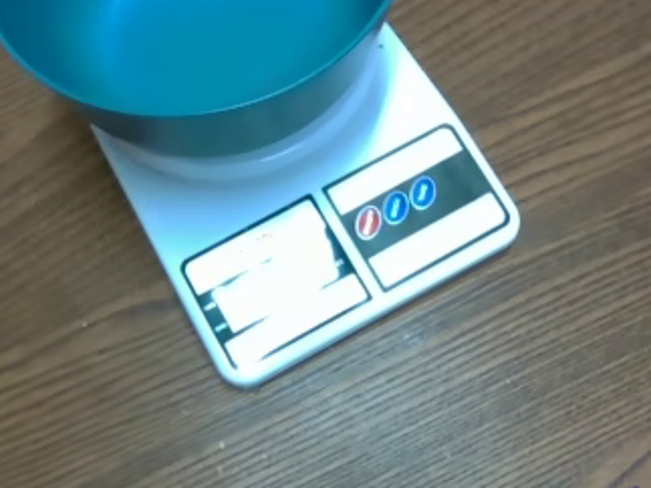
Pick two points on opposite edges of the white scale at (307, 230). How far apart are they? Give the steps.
Actual size ≈ 15.1 cm
Edges: (164, 264), (453, 111)
Apparent size = √((453 - 164)² + (264 - 111)²) = 327 px
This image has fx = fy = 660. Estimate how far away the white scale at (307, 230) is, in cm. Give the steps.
Distance = focal length × actual size / apparent size = 660 × 15.1 / 327 = 30.5 cm
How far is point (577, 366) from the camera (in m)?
0.288
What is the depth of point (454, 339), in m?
0.295
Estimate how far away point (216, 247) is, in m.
0.294
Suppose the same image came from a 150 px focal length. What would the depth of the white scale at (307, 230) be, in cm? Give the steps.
Distance = focal length × actual size / apparent size = 150 × 15.1 / 327 = 6.9 cm
